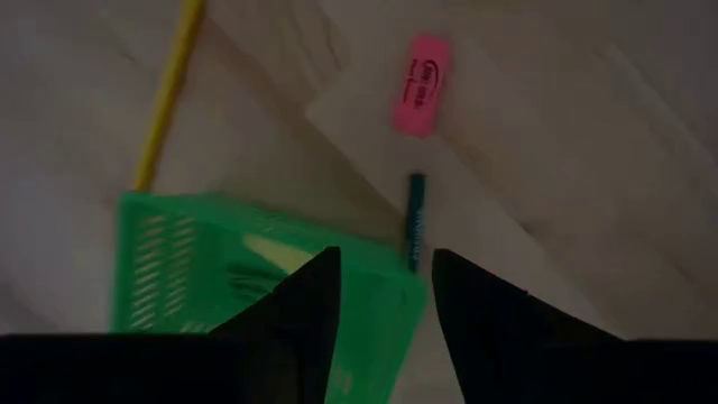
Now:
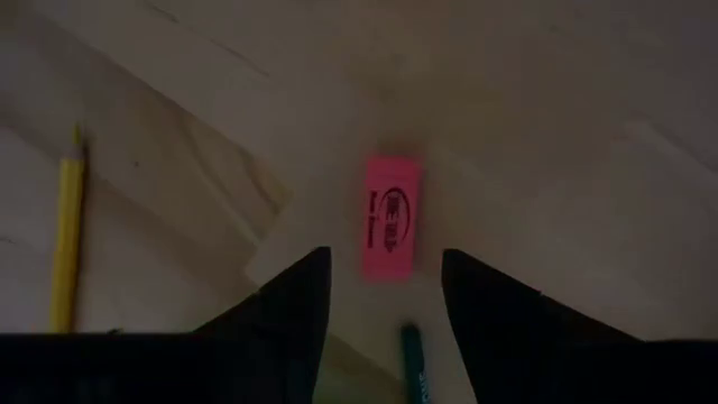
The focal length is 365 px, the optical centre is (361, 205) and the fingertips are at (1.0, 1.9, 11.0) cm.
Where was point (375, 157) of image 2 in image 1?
[420, 36]
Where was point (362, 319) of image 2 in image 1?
[384, 163]
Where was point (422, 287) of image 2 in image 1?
[436, 147]
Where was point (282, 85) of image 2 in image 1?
out of view
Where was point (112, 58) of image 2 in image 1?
out of view
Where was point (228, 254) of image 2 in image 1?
[295, 96]
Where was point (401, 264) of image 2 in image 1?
[423, 123]
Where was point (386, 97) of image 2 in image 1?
out of view
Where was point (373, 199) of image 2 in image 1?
[413, 66]
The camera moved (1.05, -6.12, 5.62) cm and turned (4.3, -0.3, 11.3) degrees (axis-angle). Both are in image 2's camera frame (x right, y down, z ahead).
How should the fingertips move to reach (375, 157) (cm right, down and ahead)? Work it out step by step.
Same point in image 1: (420, 36)
Lens distortion: small
Without the rotation = (420, 36) rotated by (-4.3, 0.3, -11.3) degrees = (389, 60)
Parallax in y = 60 - 157 = -97 px
Pixels from centre = 60 - 205 = -145 px
Depth = (focal length * move down - pixels from centre * move ahead) / parallax = (365 * (-6.12) - (-145) * 5.62) / (-97) = (-2233.8 - (-814.9)) / (-97) = -1418.9 / (-97) = 14.6 cm
Right of the camera = (x - centre x) * depth / focal length = (375 - 361) * 14.6 / 365 = 0.6 cm
Down from the camera = (y - centre y) * depth / focal length = (157 - 205) * 14.6 / 365 = -1.9 cm
From the fingertips = (right, down, depth) - fingertips = (0.6, -1.9, 14.6) - (1.0, 1.9, 11.0) = (-0.4, -3.8, 3.6) cm
Between the fingers? no
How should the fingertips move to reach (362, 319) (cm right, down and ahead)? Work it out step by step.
Same point in image 1: (384, 163)
Lens distortion: small
Without the rotation = (384, 163) rotated by (-4.3, 0.3, -11.3) degrees = (380, 187)
Parallax in y = 187 - 319 = -132 px
Pixels from centre = 187 - 205 = -18 px
Depth = (focal length * move down - pixels from centre * move ahead) / parallax = (365 * (-6.12) - (-18) * 5.62) / (-132) = (-2233.8 - (-101.16)) / (-132) = -2132.64 / (-132) = 16.2 cm
Right of the camera = (x - centre x) * depth / focal length = (362 - 361) * 16.2 / 365 = 0.0 cm
Down from the camera = (y - centre y) * depth / focal length = (319 - 205) * 16.2 / 365 = 5.1 cm
From the fingertips = (right, down, depth) - fingertips = (0.0, 5.1, 16.2) - (1.0, 1.9, 11.0) = (-1.0, 3.2, 5.2) cm
Between the fingers? no
